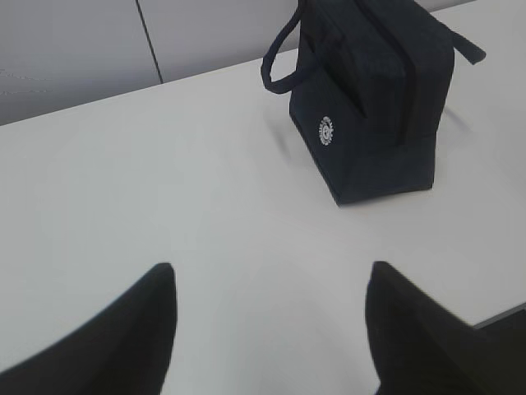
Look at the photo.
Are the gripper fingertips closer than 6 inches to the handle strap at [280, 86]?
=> No
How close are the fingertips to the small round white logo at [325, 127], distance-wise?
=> 32.0 centimetres
